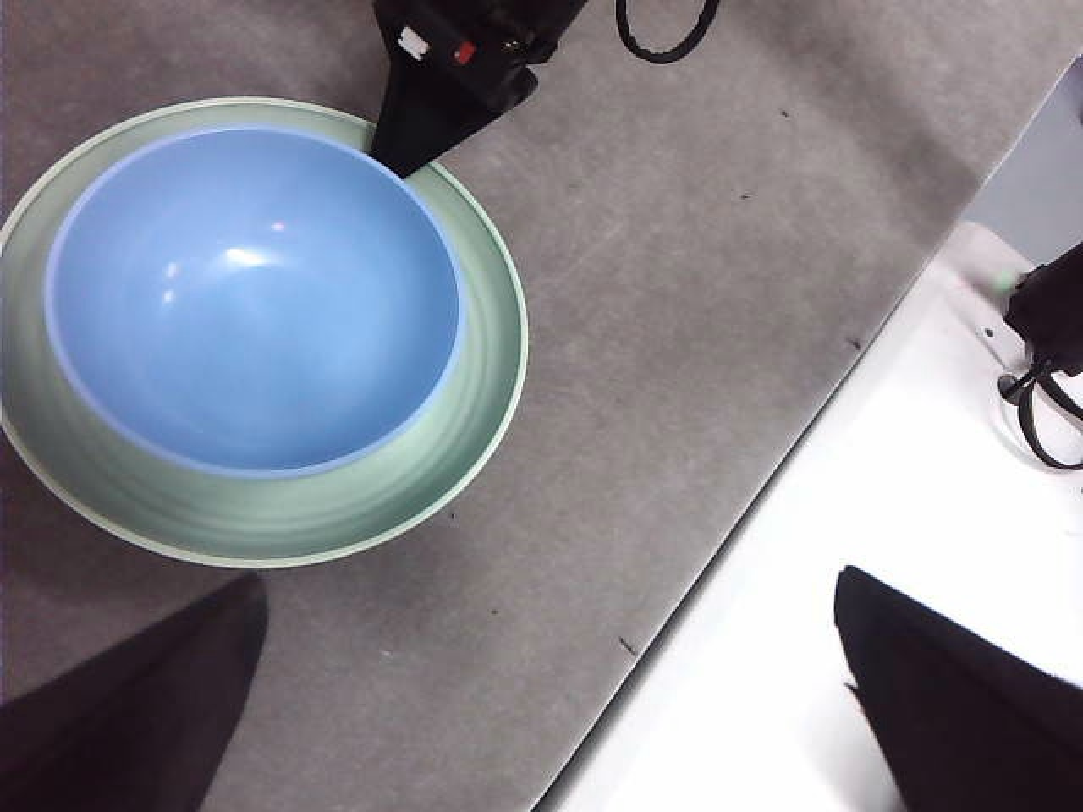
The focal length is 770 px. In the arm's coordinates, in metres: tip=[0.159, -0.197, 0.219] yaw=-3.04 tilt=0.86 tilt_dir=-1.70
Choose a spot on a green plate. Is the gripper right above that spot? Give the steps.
Green plate: at (186, 515)
Spot straight below the gripper: (431, 713)
Offset right in the image ≈ -0.097 m
Offset up in the image ≈ 0.067 m
Image right, in the arm's axes = (cos(yaw), sin(yaw)) = (cos(-3.04), sin(-3.04)) = (-0.995, -0.101)
Image up, in the arm's axes = (-sin(yaw), cos(yaw)) = (0.101, -0.995)
Move = offset right * image right + offset up * image up = -0.097 * (-0.995, -0.101) + 0.067 * (0.101, -0.995) = (0.103, -0.057) m
Target = tip + move = (0.159, -0.197) + (0.103, -0.057) = (0.262, -0.254) m
Length of the move = sqrt(0.103^2 + (-0.057)^2) = 0.118 m
Lined up (within 0.02 m)? 0.118 >= 0.02, so no
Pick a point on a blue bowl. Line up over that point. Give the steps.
Blue bowl: at (254, 291)
Spot straight below the gripper: (431, 713)
Offset right in the image ≈ -0.087 m
Offset up in the image ≈ 0.164 m
Image right, in the arm's axes = (cos(yaw), sin(yaw)) = (cos(-3.04), sin(-3.04)) = (-0.995, -0.101)
Image up, in the arm's axes = (-sin(yaw), cos(yaw)) = (0.101, -0.995)
Move = offset right * image right + offset up * image up = -0.087 * (-0.995, -0.101) + 0.164 * (0.101, -0.995) = (0.103, -0.154) m
Target = tip + move = (0.159, -0.197) + (0.103, -0.154) = (0.262, -0.351) m
Length of the move = sqrt(0.103^2 + (-0.154)^2) = 0.185 m
Lined up before moving (within 0.02 m)? 0.185 >= 0.02, so no
